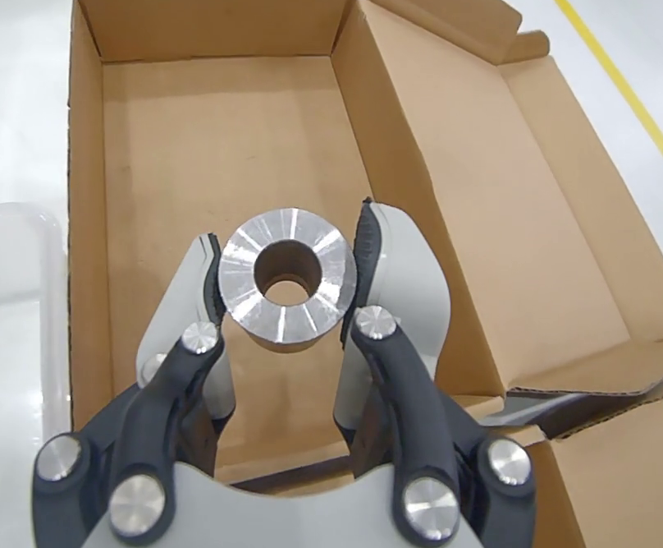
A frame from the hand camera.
> Find the depth of point (546, 163). Reply in plain English.
Looking through the camera, point (546, 163) is about 384 millimetres away.
> I'd like the distance from the camera to point (61, 216). Reply in plain English.
Relative to the camera, point (61, 216) sits at a depth of 256 millimetres.
> Checking: how far is point (277, 123) from my camera right now? Reply in plain English.
From where the picture was taken, point (277, 123) is about 314 millimetres away.
> Camera-to-point (43, 189) range? Reply in plain English.
By my estimate, point (43, 189) is 259 millimetres from the camera.
> Depth to point (115, 257), please. Reply in plain English.
Along the camera's viewing axis, point (115, 257) is 253 millimetres out.
> Estimate how far point (546, 163) lies from point (400, 358) in the physical scene. Reply in plain English.
Taking depth into account, point (400, 358) and point (546, 163) are 379 millimetres apart.
> How far is point (659, 162) from point (277, 123)? Reply in plain English.
Going straight from point (659, 162) to point (277, 123) covers 1695 millimetres.
> Which is nearer to the camera, would you say: point (400, 358) or point (659, 162)? Reply in plain English.
Comparing how far point (400, 358) and point (659, 162) are from the camera, the nearer is point (400, 358).
